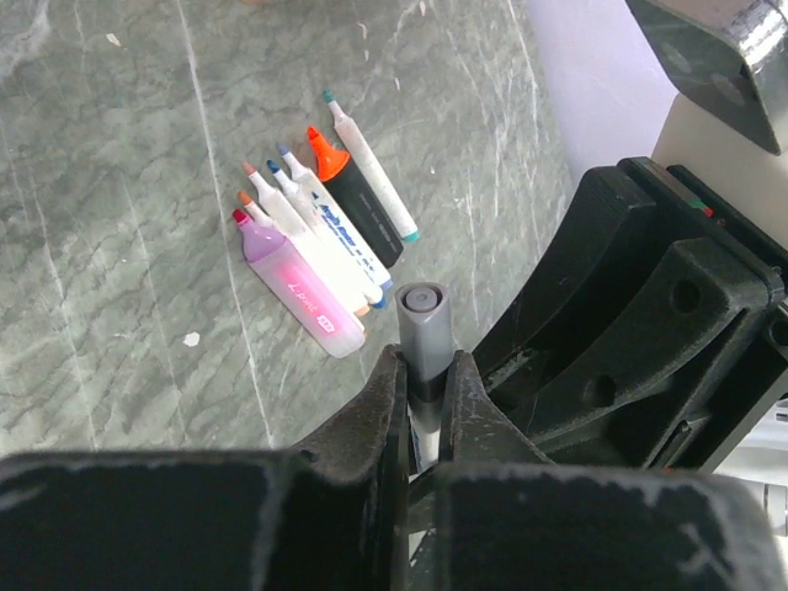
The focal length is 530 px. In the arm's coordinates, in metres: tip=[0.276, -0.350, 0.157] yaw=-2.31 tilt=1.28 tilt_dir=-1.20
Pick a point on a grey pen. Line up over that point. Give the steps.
Grey pen: pixel (425, 302)
Going straight down, the gripper lands at: (163, 362)
Gap right in the image ≈ -0.031 m (as if seen from straight overhead; perspective puts the point's pixel right of the landing spot)
Gap up in the image ≈ 0.011 m
Image right, in the arm's axes = (cos(yaw), sin(yaw)) = (cos(-2.31), sin(-2.31)) = (-0.674, -0.739)
Image up, in the arm's axes = (-sin(yaw), cos(yaw)) = (0.739, -0.674)
Move = gap right · image right + gap up · image up = -0.031 · (-0.674, -0.739) + 0.011 · (0.739, -0.674) = (0.029, 0.015) m
Target = tip + move = (0.276, -0.350) + (0.029, 0.015) = (0.305, -0.335) m
Distance to move = √(0.029² + 0.015²) = 0.033 m
Lined up before the move (within 0.02 m)? 0.033 ≥ 0.02, so no
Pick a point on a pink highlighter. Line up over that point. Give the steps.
Pink highlighter: pixel (276, 261)
Going straight down, the gripper lands at: (163, 362)
Gap right in the image ≈ 0.042 m
Gap up in the image ≈ 0.050 m
Image right, in the arm's axes = (cos(yaw), sin(yaw)) = (cos(-2.31), sin(-2.31)) = (-0.674, -0.739)
Image up, in the arm's axes = (-sin(yaw), cos(yaw)) = (0.739, -0.674)
Move = gap right · image right + gap up · image up = 0.042 · (-0.674, -0.739) + 0.050 · (0.739, -0.674) = (0.009, -0.065) m
Target = tip + move = (0.276, -0.350) + (0.009, -0.065) = (0.285, -0.415) m
Distance to move = √(0.009² + (-0.065)²) = 0.066 m
Lined up before the move (within 0.02 m)? 0.066 ≥ 0.02, so no
